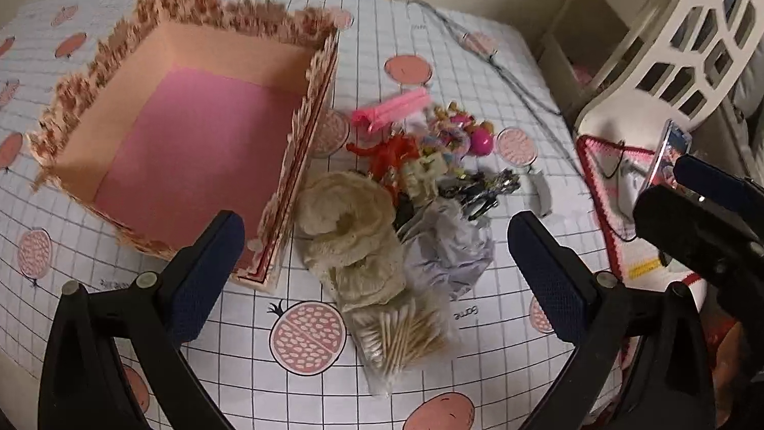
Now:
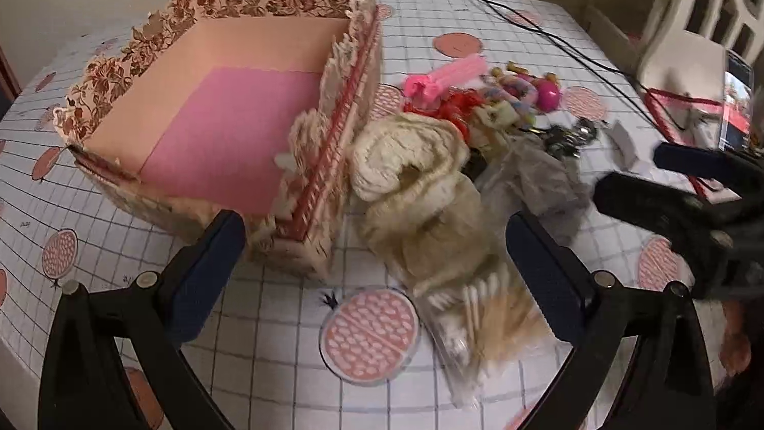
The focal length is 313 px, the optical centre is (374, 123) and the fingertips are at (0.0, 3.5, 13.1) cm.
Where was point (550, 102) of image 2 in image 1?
[482, 149]
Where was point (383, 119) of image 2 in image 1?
[328, 165]
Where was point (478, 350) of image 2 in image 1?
[388, 358]
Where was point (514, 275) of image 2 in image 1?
[422, 308]
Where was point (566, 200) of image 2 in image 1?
[470, 257]
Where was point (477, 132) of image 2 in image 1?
[409, 179]
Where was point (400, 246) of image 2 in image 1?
[333, 275]
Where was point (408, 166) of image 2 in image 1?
[345, 215]
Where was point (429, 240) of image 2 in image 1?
[357, 275]
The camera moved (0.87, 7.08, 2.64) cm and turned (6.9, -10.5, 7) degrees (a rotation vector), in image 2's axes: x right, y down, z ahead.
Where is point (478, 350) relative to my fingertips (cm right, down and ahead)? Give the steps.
Same point in image 1: (388, 358)
Lens distortion: too large to triangulate
Depth ≈ 13.7 cm
Right of the camera ≈ 5.9 cm
Down from the camera ≈ 12.9 cm
Offset = (right, down, depth) - fingertips = (5.9, 12.9, 13.7) - (0.0, 3.5, 13.1) = (5.9, 9.4, 0.6) cm
Would closing now pinch that exact spot? no
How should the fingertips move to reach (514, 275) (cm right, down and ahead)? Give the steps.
Same point in image 1: (422, 308)
Lens distortion: too large to triangulate
Depth ≈ 15.5 cm
Right of the camera ≈ 8.3 cm
Down from the camera ≈ 8.9 cm
Offset = (right, down, depth) - fingertips = (8.3, 8.9, 15.5) - (0.0, 3.5, 13.1) = (8.3, 5.4, 2.4) cm
Would closing now pinch that exact spot? no
